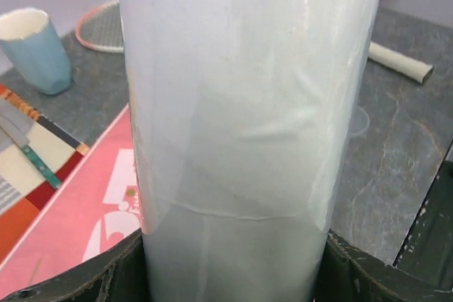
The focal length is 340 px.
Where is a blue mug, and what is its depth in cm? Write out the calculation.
Pixel: (25, 34)
Endpoints: (15, 65), (57, 34)
Size in pixels = √((57 - 15)² + (65 - 34)²) = 52 px
Physical size ≈ 7.8 cm
Depth = focal length · physical size / size in pixels = 340 · 7.8 / 52 = 51.0 cm
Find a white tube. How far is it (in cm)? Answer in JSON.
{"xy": [246, 66], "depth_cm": 7.0}
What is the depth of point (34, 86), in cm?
54.5
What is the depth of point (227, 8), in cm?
6.4
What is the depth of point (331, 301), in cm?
11.0
